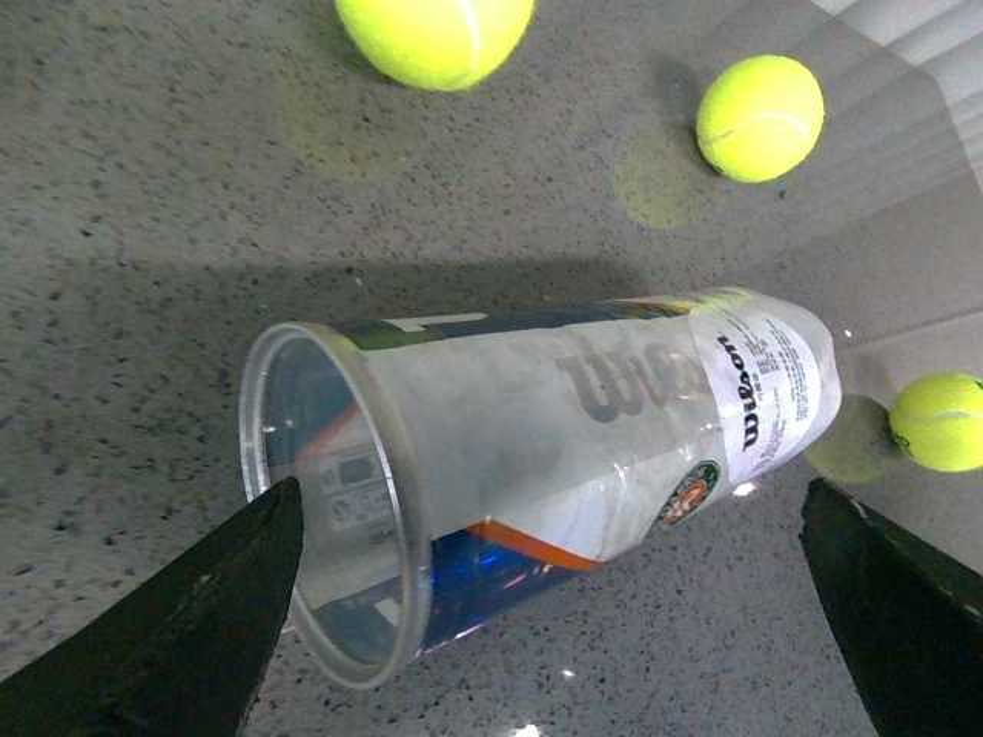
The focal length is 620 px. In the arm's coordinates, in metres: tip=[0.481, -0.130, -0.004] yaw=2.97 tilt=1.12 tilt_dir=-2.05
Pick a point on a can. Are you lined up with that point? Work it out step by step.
Can: at (479, 456)
Spot straight below the gripper: (484, 529)
Offset right in the picture ≈ -0.003 m
Offset up in the picture ≈ 0.013 m
Picture right, in the arm's axes = (cos(yaw), sin(yaw)) = (cos(2.97), sin(2.97)) = (-0.985, 0.171)
Picture up, in the arm's axes = (-sin(yaw), cos(yaw)) = (-0.171, -0.985)
Move = offset right × picture right + offset up × picture up = -0.003 × (-0.985, 0.171) + 0.013 × (-0.171, -0.985) = (0.001, -0.013) m
Target = tip + move = (0.481, -0.130) + (0.001, -0.013) = (0.482, -0.143) m
Length of the move = √(0.001² + (-0.013)²) = 0.013 m
Lined up (within 0.02 m)? 0.013 < 0.02, so yes
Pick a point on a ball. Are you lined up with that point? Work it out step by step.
Ball: at (759, 115)
Spot straight below the gripper: (484, 529)
Offset right in the picture ≈ 0.173 m
Offset up in the picture ≈ 0.249 m
Picture right, in the arm's axes = (cos(yaw), sin(yaw)) = (cos(2.97), sin(2.97)) = (-0.985, 0.171)
Picture up, in the arm's axes = (-sin(yaw), cos(yaw)) = (-0.171, -0.985)
Move = offset right × picture right + offset up × picture up = 0.173 × (-0.985, 0.171) + 0.249 × (-0.171, -0.985) = (-0.213, -0.216) m
Target = tip + move = (0.481, -0.130) + (-0.213, -0.216) = (0.268, -0.346) m
Length of the move = √((-0.213)² + (-0.216)²) = 0.303 m
Lined up (within 0.02 m)? 0.303 ≥ 0.02, so no
